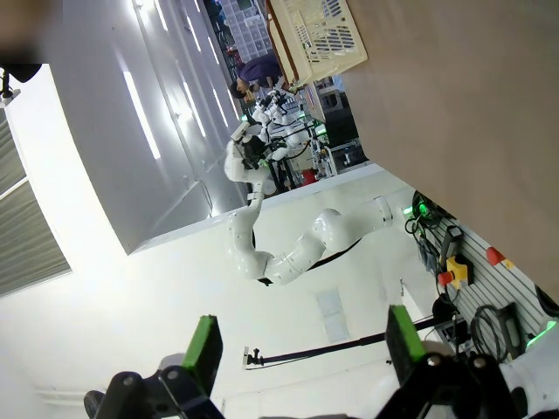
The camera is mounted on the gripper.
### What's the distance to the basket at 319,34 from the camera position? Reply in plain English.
0.7 meters.

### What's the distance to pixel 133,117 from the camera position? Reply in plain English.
2.8 meters.

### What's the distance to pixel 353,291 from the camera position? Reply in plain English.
2.3 meters.

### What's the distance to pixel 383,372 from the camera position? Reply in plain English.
2.5 meters.

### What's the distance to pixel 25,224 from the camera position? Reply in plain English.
2.2 meters.

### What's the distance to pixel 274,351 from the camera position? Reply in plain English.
2.5 meters.

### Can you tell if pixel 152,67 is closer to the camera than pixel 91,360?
no

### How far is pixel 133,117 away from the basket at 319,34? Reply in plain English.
Just about 2.7 meters.

